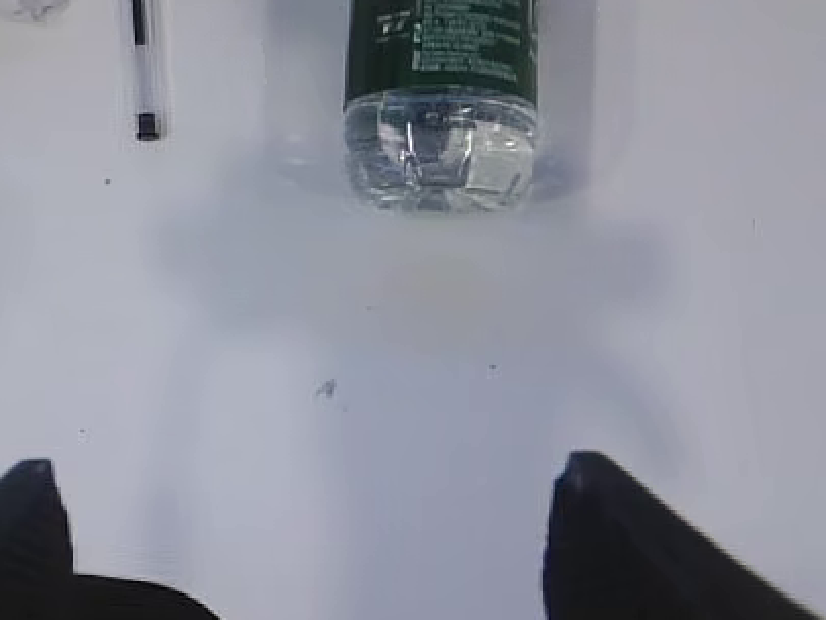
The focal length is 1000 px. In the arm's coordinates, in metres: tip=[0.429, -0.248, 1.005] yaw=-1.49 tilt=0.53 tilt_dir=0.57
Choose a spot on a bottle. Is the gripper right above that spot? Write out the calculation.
Bottle: at (447, 17)
Where the gripper would land: (460, 372)
Offset right in the picture: about 0.001 m
Offset up in the picture: about 0.105 m
Picture right, in the arm's axes = (cos(yaw), sin(yaw)) = (cos(-1.49), sin(-1.49)) = (0.081, -0.997)
Picture up, in the arm's axes = (-sin(yaw), cos(yaw)) = (0.997, 0.081)
Move = offset right * picture right + offset up * picture up = 0.001 * (0.081, -0.997) + 0.105 * (0.997, 0.081) = (0.105, 0.008) m
Goal = tip + move = (0.429, -0.248) + (0.105, 0.008) = (0.534, -0.240) m
Distance to move = sqrt(0.105^2 + 0.008^2) = 0.105 m
Lined up (within 0.02 m)? 0.105 >= 0.02, so no
